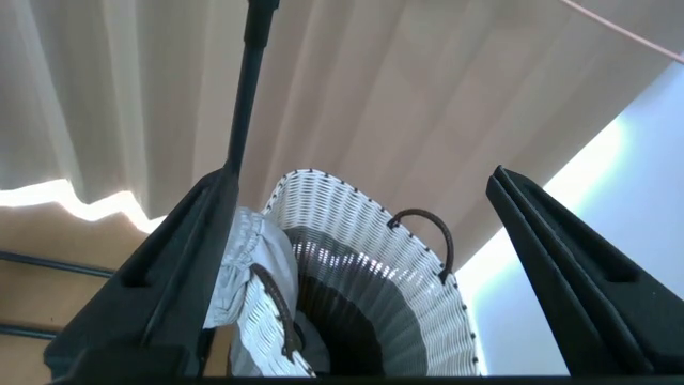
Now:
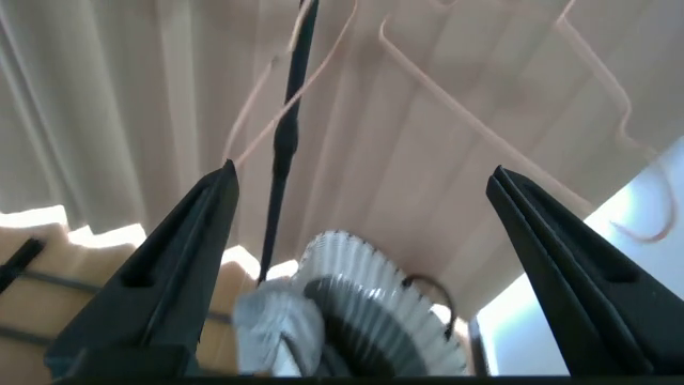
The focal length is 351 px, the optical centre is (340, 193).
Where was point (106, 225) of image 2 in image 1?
[18, 173]
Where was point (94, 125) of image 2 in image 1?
out of view
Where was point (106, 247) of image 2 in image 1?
[18, 201]
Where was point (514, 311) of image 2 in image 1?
[495, 264]
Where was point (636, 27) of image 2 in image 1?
out of view
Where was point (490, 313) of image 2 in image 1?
[468, 271]
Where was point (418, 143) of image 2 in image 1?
[404, 68]
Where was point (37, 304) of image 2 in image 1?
out of view
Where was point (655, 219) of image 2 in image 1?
[651, 146]
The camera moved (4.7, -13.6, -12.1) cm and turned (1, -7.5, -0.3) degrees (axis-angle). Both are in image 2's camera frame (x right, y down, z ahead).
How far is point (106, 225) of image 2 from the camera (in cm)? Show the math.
In image 1: (18, 173)
Lens distortion: small
Corrected for the turn = (18, 173) rotated by (-1, 7.5, 0.3) degrees = (94, 179)
Disparity in y = 179 - 225 = -46 px
Pixels from centre = 179 - 193 = -14 px
Depth = (focal length × move down - pixels from centre × move ahead) / disparity = (351 × (-13.6) - (-14) × (-12.1)) / (-46) = (-4773.6 - 169.4) / (-46) = -4943 / (-46) = 107.5 cm
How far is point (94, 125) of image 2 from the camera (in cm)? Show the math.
In image 1: out of view, so can't triangulate
Depth by eye ≈ 82.0 cm
